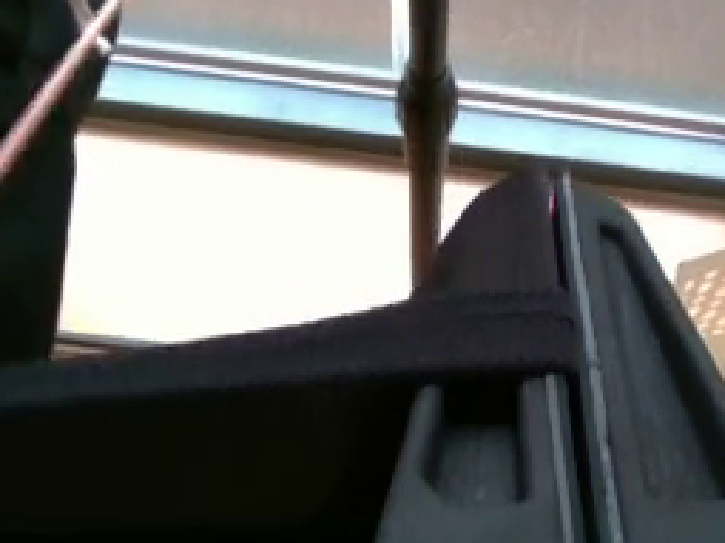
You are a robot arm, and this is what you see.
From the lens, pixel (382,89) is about 4.6 feet away.
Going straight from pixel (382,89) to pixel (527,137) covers 0.8 feet.
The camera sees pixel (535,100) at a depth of 4.5 feet.
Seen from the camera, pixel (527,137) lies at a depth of 4.4 feet.
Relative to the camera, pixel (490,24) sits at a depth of 4.1 feet.
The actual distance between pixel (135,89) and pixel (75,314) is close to 1.2 feet.
